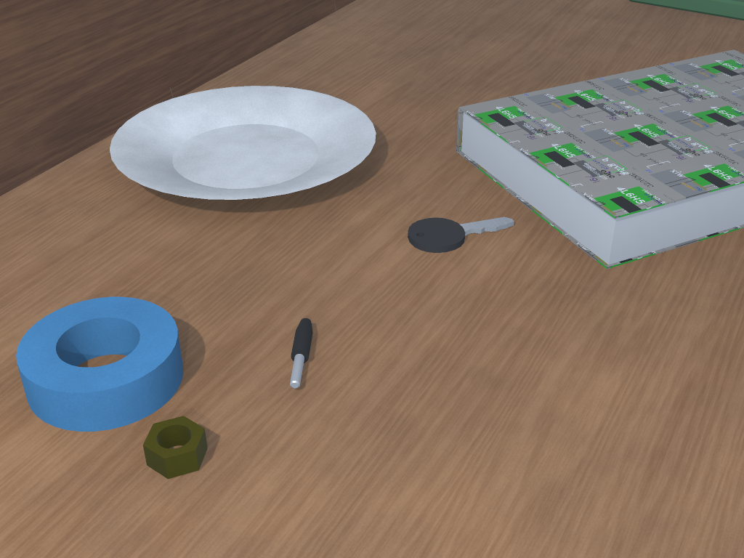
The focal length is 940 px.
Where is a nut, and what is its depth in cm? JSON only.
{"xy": [173, 437], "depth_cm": 34.2}
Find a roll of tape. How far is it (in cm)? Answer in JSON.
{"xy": [104, 386], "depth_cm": 34.3}
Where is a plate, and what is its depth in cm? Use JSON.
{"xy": [243, 142], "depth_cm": 54.9}
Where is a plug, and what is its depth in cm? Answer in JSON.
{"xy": [301, 350], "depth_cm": 38.0}
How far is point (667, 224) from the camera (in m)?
0.447
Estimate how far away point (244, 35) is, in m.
0.962
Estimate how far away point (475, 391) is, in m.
0.369
